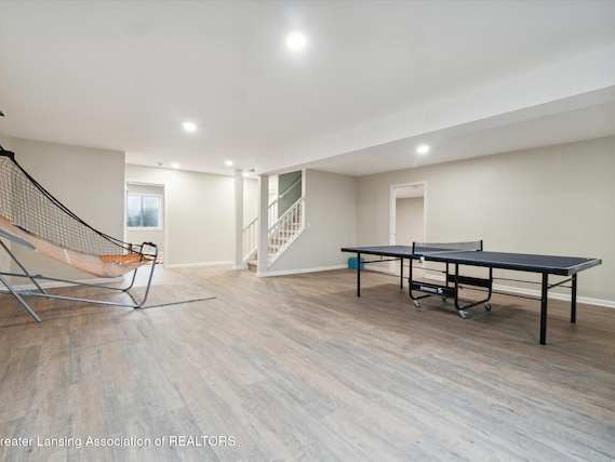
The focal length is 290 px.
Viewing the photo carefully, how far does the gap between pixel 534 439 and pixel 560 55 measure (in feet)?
9.15

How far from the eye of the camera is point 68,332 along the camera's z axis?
120 inches

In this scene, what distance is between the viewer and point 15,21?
200 cm

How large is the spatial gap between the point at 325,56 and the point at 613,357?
12.2 feet

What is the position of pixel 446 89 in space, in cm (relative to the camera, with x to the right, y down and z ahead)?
(140, -143, 296)

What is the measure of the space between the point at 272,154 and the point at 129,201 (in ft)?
19.8

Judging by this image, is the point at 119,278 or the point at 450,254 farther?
the point at 119,278

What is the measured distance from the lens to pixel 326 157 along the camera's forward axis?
186 inches

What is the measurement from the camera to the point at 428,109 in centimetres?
336

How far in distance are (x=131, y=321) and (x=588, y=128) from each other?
6.55 metres

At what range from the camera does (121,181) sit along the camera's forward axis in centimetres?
568

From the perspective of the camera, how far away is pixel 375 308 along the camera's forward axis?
13.7ft

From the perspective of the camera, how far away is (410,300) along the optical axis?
4704 millimetres

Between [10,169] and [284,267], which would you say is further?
[284,267]

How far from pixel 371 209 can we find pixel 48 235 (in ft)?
22.8

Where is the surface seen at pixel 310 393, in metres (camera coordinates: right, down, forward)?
(0.02, 1.13, 2.03)

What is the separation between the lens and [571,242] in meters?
4.86

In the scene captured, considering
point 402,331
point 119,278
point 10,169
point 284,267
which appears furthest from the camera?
point 284,267

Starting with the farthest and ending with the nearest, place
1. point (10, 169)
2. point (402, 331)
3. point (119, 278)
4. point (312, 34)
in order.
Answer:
point (119, 278) > point (10, 169) > point (402, 331) > point (312, 34)

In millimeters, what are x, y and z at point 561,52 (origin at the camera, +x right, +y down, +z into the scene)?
(2007, -1411, 2348)

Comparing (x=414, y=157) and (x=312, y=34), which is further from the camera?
(x=414, y=157)

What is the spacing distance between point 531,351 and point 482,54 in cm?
271

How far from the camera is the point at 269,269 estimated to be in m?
6.72
